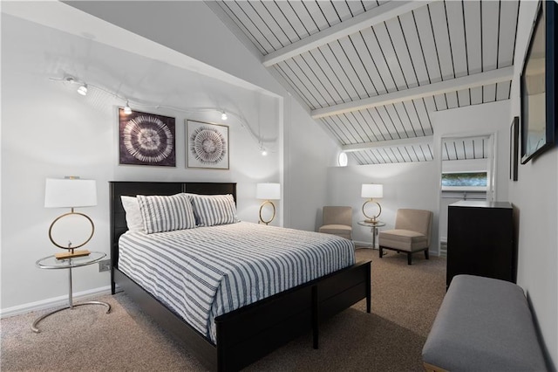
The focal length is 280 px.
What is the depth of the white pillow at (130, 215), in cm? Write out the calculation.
Edge pixels: (128, 196), (136, 231)
Real size: about 38.8 cm
Apparent size = sqrt((136 - 128)^2 + (231 - 196)^2) = 36 px
Distance from the camera = focal length * real size / apparent size = 280 * 38.8 / 36 = 301.8 cm
